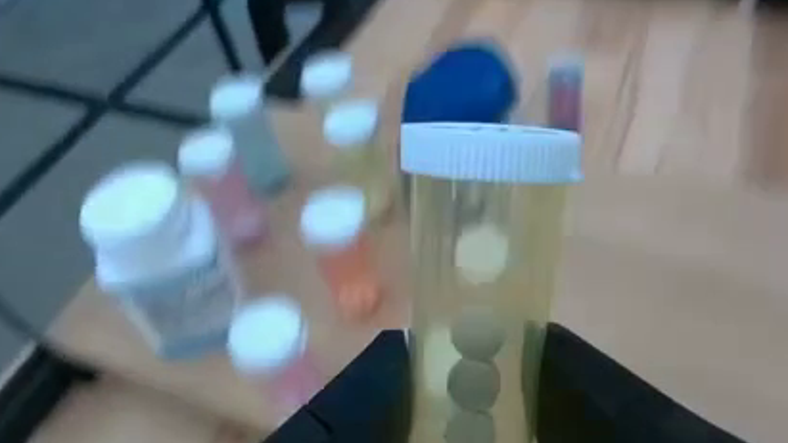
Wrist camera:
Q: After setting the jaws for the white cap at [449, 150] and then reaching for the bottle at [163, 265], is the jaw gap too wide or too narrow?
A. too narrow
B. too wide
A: A.
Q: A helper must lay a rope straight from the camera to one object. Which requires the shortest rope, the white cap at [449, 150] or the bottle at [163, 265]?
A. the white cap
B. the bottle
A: A.
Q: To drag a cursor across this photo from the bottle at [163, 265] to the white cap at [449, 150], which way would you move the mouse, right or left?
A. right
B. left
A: A.
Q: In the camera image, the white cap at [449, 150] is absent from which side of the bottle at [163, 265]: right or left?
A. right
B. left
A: B.
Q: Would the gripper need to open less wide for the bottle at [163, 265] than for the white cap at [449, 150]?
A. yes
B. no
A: B.
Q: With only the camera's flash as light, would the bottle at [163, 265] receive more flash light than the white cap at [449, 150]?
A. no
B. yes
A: A.
